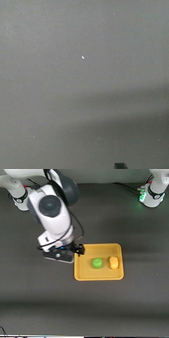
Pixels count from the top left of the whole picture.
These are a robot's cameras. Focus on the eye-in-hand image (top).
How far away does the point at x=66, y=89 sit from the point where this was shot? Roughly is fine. 500 millimetres
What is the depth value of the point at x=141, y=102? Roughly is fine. 517 millimetres
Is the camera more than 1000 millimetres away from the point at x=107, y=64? No
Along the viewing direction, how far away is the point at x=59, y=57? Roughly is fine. 488 millimetres
